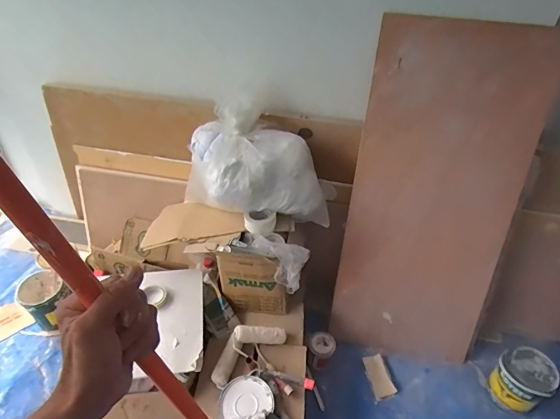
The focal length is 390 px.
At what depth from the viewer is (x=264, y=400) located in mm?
1202

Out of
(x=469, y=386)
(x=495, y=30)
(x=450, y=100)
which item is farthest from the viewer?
(x=469, y=386)

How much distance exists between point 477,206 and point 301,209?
636 mm

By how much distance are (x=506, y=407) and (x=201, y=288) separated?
1222 mm

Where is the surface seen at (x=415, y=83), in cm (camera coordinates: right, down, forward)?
(45.6, -42.4, 130.2)

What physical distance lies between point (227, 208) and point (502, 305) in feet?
4.02

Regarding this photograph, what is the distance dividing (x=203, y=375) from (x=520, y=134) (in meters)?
1.36

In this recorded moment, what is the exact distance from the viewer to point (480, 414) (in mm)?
1437

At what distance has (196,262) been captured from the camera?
5.353 feet

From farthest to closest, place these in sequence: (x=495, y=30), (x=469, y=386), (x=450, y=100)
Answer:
(x=469, y=386) > (x=450, y=100) > (x=495, y=30)

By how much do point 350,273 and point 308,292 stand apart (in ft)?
0.62

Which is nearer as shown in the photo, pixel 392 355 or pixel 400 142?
pixel 400 142

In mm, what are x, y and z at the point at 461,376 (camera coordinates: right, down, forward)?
(706, 652, 1507)

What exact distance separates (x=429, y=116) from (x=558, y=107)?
0.45m

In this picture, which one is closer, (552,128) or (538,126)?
(538,126)

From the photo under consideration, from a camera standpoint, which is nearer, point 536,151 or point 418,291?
point 536,151

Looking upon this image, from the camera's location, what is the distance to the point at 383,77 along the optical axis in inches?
50.74

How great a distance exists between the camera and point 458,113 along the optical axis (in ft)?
4.36

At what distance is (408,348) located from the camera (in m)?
1.55

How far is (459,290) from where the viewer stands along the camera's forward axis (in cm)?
147.2

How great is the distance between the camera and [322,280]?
158.6cm

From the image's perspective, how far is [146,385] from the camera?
1.21 meters

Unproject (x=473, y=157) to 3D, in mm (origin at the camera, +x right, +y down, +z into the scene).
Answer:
(681, -183, 1362)
